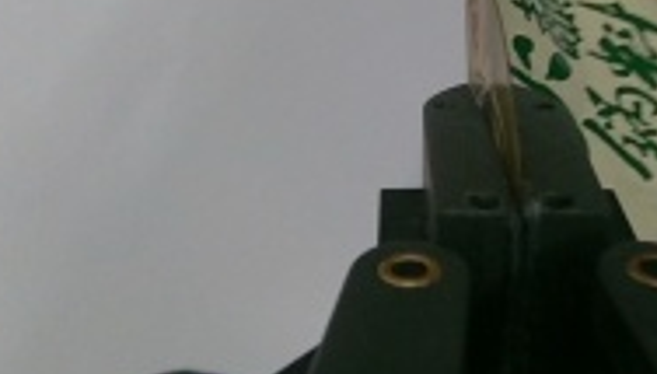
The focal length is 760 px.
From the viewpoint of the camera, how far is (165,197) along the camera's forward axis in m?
0.219

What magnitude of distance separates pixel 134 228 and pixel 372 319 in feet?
0.518

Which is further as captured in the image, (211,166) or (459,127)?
(211,166)

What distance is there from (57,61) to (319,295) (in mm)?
111

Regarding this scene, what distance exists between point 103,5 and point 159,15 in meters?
0.019

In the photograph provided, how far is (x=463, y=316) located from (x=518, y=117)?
0.046 m

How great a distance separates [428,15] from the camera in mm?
231

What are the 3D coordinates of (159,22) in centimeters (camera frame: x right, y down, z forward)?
(-5.3, -5.2, 24.1)

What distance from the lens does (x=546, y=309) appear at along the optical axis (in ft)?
0.270

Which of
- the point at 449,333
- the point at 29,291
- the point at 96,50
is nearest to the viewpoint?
the point at 449,333

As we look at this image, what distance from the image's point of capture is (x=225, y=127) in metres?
0.225

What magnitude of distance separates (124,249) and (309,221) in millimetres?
51

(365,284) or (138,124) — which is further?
(138,124)

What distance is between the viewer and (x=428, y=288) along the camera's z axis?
7.4 centimetres

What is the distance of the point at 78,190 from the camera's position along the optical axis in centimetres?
22.3

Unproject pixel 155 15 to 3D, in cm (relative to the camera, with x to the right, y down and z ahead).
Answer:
(-5.4, -5.5, 24.1)

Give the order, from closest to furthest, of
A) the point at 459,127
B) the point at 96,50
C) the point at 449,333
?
the point at 449,333, the point at 459,127, the point at 96,50

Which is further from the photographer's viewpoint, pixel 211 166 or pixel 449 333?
pixel 211 166

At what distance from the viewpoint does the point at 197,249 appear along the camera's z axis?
21.3 centimetres

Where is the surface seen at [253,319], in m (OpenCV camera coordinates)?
(-0.019, 0.034, 0.205)

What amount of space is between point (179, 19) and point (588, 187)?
0.593 ft

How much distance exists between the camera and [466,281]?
0.074 meters

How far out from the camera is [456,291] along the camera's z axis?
0.239 ft
